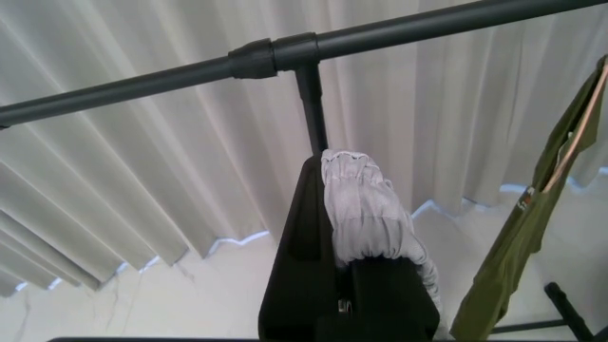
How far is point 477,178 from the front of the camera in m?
1.326

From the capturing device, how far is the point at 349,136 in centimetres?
113.6

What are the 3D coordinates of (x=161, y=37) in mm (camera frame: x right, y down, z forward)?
(-401, -382, 857)

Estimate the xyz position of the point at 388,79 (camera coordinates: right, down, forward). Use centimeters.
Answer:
(27.5, -30.8, 100.8)

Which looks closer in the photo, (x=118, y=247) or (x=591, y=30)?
(x=591, y=30)

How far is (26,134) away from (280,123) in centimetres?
84.8

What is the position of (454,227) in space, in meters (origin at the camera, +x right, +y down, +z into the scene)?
(0.670, 0.241, 1.374)

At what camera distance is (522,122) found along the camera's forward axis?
1148 mm

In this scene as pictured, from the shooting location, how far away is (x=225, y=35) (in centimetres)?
89.5

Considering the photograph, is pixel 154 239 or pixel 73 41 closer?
pixel 73 41

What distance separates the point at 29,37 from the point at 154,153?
0.475m

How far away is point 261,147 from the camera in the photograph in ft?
3.877

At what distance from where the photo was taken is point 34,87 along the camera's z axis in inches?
36.00

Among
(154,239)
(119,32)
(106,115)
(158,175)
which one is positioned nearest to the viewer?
(119,32)

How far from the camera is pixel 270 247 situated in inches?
58.31

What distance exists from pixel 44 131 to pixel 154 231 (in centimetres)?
58.2

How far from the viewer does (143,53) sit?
2.908 ft

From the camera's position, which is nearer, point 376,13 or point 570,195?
point 376,13

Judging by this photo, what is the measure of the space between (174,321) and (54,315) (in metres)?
0.632

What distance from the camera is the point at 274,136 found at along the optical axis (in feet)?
3.775

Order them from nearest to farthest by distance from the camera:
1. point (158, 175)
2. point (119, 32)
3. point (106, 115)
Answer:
point (119, 32)
point (106, 115)
point (158, 175)

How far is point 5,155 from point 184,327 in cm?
91.1

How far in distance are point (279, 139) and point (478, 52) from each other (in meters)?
0.707
